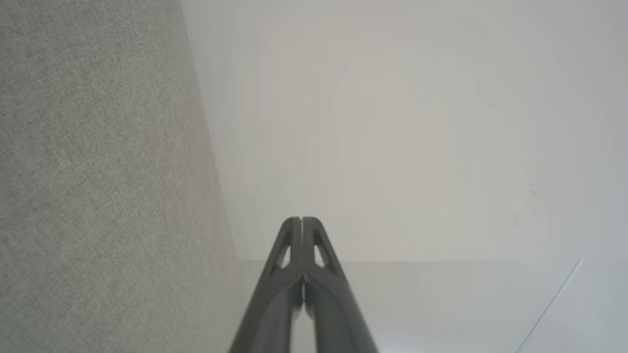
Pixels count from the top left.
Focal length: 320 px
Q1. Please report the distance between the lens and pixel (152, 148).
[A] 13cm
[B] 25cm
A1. B

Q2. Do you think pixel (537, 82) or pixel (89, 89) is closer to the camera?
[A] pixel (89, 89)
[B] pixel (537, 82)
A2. A

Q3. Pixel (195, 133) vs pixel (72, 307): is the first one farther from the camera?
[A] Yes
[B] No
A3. A

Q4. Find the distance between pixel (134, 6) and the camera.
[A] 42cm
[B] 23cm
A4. B

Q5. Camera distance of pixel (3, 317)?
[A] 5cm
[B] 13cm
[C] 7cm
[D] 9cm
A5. B

